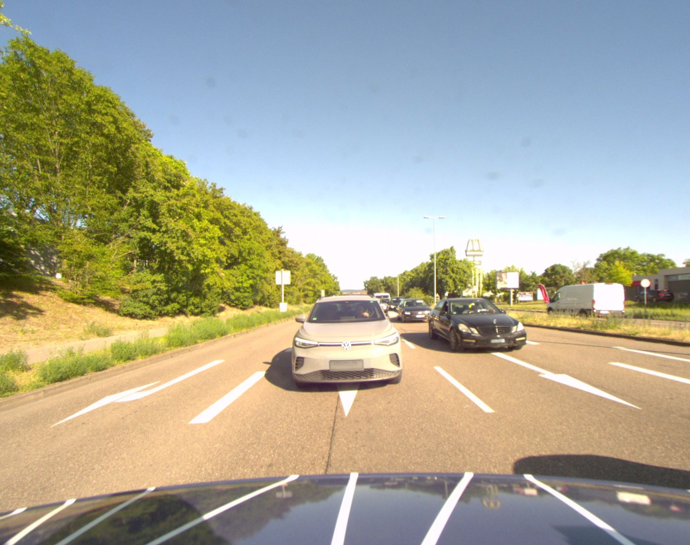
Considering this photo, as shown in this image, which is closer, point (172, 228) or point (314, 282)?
point (172, 228)

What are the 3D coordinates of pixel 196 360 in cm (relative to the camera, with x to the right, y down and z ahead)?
(-437, 262, 993)

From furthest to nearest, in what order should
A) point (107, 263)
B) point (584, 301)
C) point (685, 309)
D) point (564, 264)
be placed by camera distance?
1. point (564, 264)
2. point (685, 309)
3. point (584, 301)
4. point (107, 263)

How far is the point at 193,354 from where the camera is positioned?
11181 millimetres

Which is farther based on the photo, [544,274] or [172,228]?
[544,274]

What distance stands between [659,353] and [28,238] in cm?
2100

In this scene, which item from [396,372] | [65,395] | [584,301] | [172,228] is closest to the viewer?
[396,372]

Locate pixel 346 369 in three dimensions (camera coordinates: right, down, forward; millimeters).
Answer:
(23, 1469, 5004)

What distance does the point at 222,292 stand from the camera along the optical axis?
24423 mm

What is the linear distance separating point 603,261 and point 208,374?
77.4 metres

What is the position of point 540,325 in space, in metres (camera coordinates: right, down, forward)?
(9.11, 2.46, 15.29)

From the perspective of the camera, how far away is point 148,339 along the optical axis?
11796mm

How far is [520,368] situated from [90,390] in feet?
30.0

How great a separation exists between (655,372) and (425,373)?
15.2 ft

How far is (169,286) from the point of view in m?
17.8

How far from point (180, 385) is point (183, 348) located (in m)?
4.22

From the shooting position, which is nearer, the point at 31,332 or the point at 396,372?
the point at 396,372

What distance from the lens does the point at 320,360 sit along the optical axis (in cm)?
516

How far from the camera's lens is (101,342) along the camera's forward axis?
40.4 ft

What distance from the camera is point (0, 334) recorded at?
1078 cm

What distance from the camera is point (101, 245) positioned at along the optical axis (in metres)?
19.5

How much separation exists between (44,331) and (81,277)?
4377mm

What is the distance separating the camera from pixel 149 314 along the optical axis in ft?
56.4
